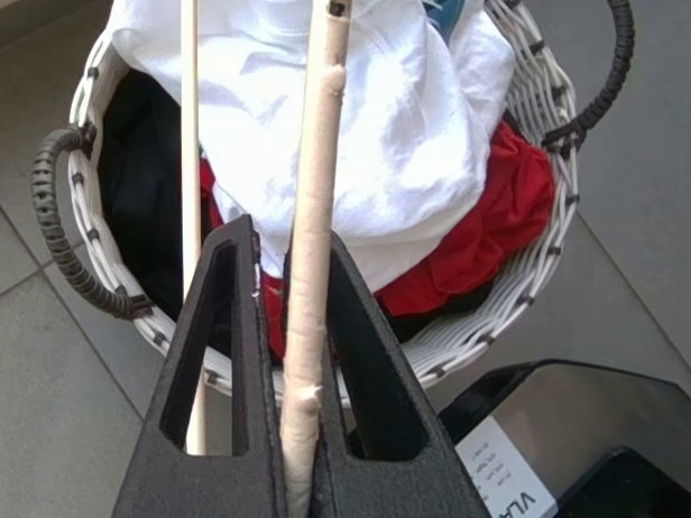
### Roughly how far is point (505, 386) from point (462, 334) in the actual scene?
That's roughly 0.121 meters.

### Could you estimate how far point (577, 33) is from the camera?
1.051 meters from the camera.

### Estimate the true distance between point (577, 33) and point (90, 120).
Approximately 0.778 meters.

